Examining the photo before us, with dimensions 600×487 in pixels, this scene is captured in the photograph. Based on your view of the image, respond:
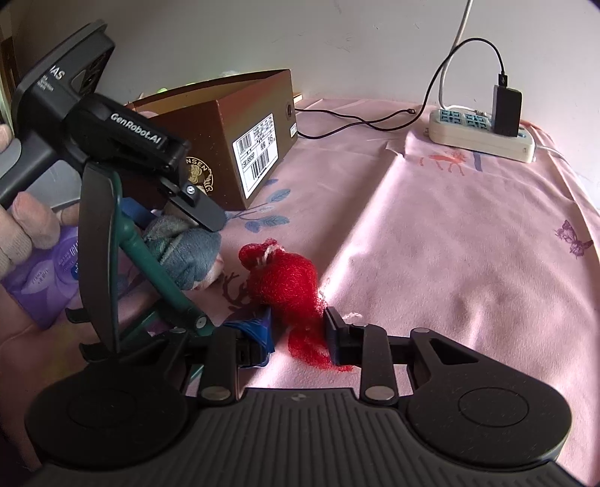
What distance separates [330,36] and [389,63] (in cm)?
14.0

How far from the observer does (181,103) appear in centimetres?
40.6

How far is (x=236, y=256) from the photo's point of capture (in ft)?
0.735

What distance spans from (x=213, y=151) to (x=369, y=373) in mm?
220

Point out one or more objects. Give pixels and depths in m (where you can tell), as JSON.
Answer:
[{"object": "black-and-green stand", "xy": [98, 255], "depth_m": 0.095}, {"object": "grey toy", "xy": [187, 251], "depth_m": 0.169}, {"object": "purple tissue pack", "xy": [41, 277]}, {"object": "white power strip", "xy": [479, 131], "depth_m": 0.304}, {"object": "red yarn toy", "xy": [284, 277], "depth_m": 0.134}]

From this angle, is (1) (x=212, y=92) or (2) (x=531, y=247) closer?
(2) (x=531, y=247)

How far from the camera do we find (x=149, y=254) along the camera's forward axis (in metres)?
0.129

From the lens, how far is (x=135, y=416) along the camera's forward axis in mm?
44

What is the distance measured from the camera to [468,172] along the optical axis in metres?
0.282

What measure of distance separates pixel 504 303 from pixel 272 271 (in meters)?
0.157

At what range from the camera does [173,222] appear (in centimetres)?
17.0

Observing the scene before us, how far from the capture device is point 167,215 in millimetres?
172

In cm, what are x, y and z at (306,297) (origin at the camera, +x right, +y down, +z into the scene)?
(0.3, 2.5, 13.2)

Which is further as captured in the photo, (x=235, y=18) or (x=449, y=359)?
(x=235, y=18)

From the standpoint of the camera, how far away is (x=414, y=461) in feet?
0.117

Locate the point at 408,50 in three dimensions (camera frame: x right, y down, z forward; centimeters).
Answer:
(22.1, -39.8, 44.1)

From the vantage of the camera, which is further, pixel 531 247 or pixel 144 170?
pixel 531 247
